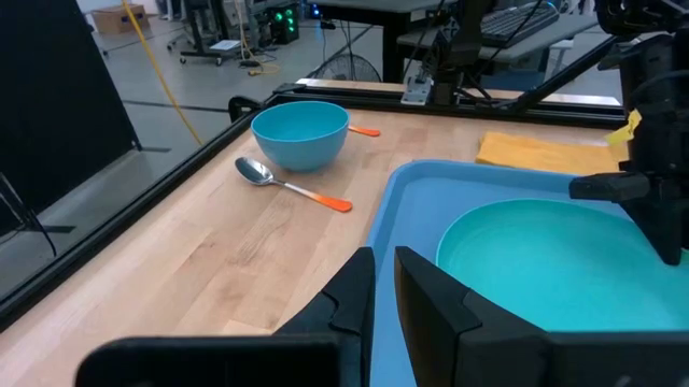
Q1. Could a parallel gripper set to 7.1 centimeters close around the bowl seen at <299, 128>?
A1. no

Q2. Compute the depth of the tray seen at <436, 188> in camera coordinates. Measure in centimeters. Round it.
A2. 50 centimeters or so.

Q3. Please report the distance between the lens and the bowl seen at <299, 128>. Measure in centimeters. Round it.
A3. That's 60 centimeters.

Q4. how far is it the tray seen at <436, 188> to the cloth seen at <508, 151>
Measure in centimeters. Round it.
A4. Around 16 centimeters, point to point.

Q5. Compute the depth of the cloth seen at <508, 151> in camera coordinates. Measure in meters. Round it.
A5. It's roughly 0.57 meters from the lens.

